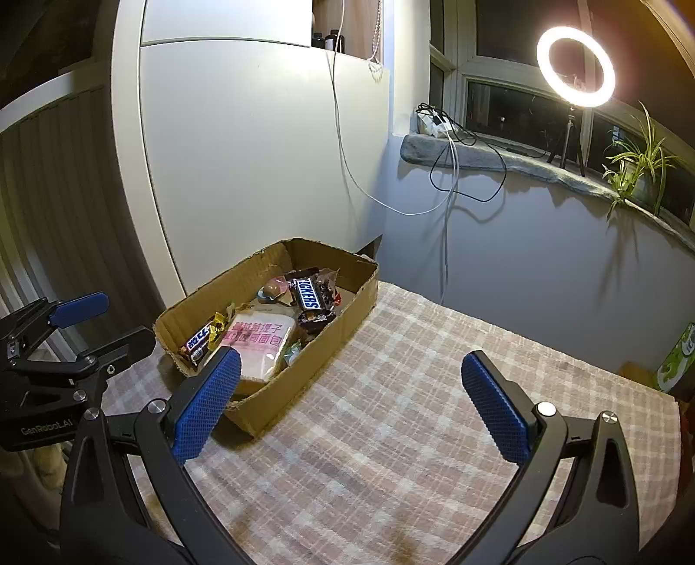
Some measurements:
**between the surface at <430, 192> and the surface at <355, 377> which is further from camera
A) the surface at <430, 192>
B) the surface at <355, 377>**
A)

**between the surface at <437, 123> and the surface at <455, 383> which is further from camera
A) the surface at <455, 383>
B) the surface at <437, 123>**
B)

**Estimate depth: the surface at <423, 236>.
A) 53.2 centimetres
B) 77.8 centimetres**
B)

